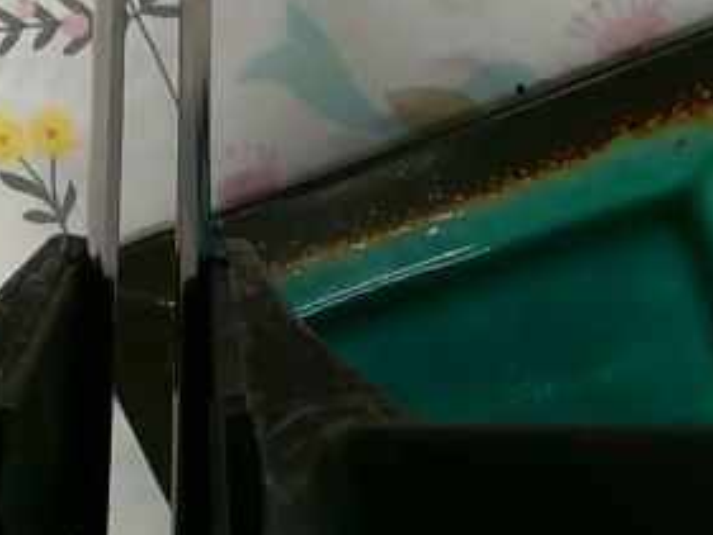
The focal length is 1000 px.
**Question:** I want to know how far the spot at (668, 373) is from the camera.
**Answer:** about 29.9 centimetres

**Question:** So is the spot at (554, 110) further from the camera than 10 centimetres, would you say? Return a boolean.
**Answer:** true

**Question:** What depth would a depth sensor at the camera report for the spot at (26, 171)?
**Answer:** about 27.5 centimetres

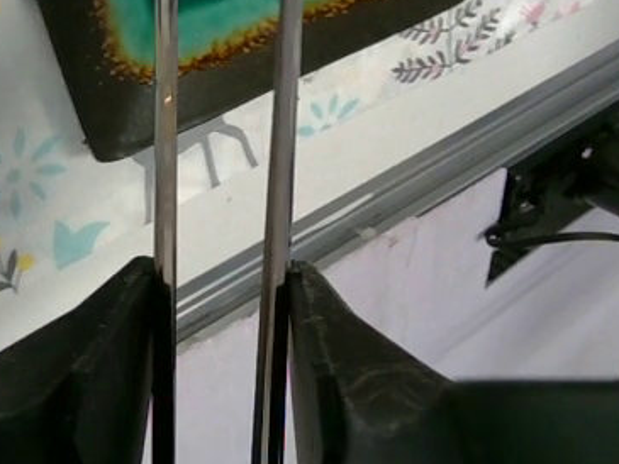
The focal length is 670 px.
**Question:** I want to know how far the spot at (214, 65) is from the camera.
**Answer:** about 26.4 centimetres

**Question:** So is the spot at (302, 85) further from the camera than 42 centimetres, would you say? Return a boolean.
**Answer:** false

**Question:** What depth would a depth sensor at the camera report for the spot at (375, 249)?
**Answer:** about 43.0 centimetres

